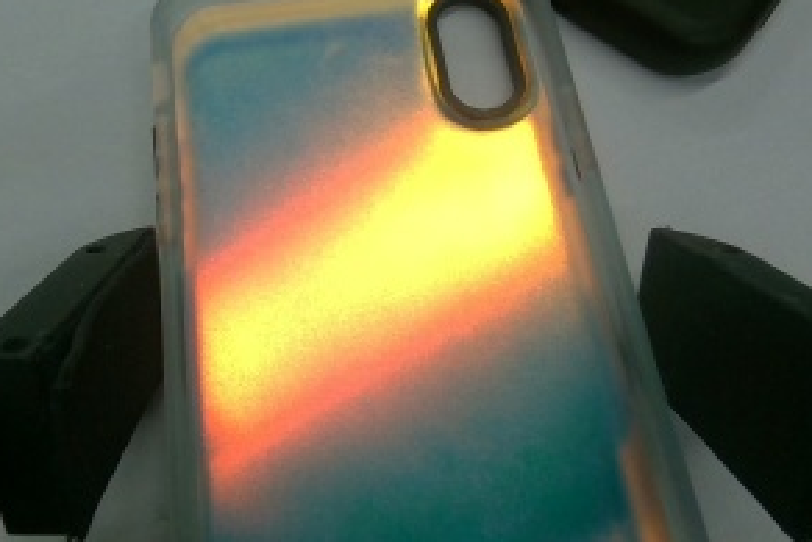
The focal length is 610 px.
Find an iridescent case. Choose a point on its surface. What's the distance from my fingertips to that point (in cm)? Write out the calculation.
Where the fingertips would meet: at (390, 266), depth ≈ 11.2 cm
Iridescent case: at (374, 326), depth ≈ 8.5 cm
Forward = object depth - fingertip depth = 8.5 - 11.2 = -2.7 cm
Right of the fingertips ≈ -0.5 cm
Down from the fingertips ≈ 0.8 cm
Distance = √(forward² + right² + down²) = √((-2.7)² + (-0.5)² + 0.8²) = 2.9 cm
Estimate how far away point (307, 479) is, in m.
0.080
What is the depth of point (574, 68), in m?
0.118
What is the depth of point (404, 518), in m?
0.078
